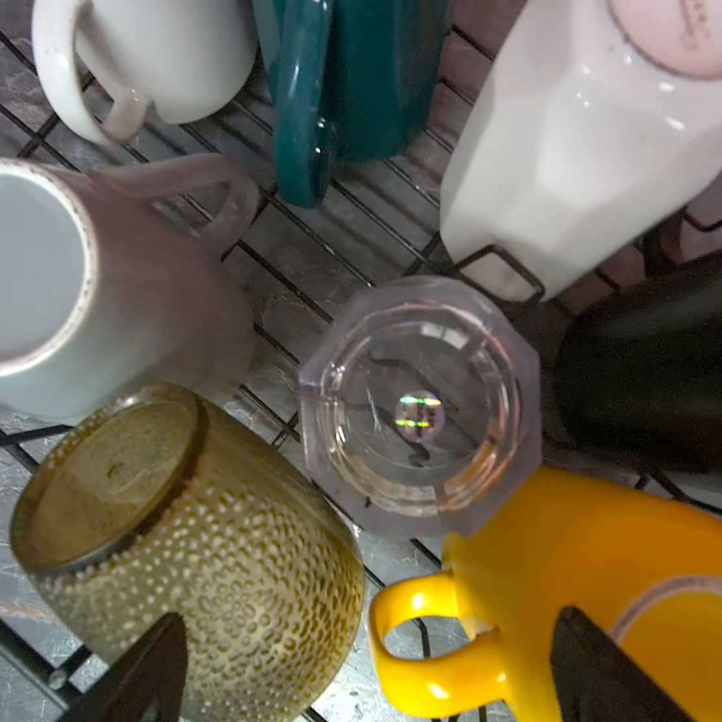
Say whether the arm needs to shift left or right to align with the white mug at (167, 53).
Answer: Left
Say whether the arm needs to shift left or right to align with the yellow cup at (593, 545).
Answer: Right
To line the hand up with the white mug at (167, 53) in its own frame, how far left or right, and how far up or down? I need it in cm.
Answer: 7.6 centimeters to the left and 11.9 centimeters up
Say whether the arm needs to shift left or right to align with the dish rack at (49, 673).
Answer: Left
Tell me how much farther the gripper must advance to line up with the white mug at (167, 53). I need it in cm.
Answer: 15.4 centimeters
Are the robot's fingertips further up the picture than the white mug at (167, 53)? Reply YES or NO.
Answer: NO
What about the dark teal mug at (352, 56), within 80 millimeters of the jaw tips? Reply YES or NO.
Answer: NO
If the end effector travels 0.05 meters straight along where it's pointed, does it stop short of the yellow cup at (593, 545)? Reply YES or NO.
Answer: NO
